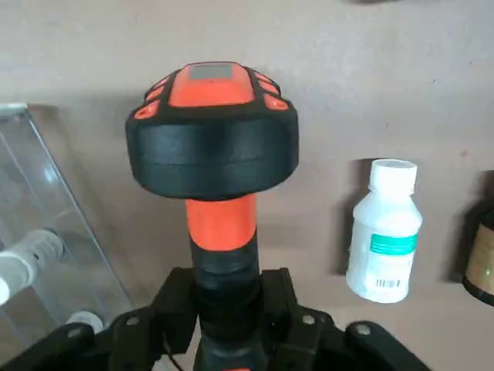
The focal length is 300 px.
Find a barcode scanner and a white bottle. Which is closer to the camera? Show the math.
Barcode scanner: pixel (212, 132), depth ≈ 8.0 cm
White bottle: pixel (384, 232), depth ≈ 20.1 cm
Compare the depths: 8.0 < 20.1
Closer: barcode scanner
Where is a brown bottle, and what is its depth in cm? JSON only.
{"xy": [482, 262], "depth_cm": 22.6}
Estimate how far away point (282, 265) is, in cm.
25.5
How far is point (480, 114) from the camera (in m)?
0.215
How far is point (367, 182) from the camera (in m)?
0.231
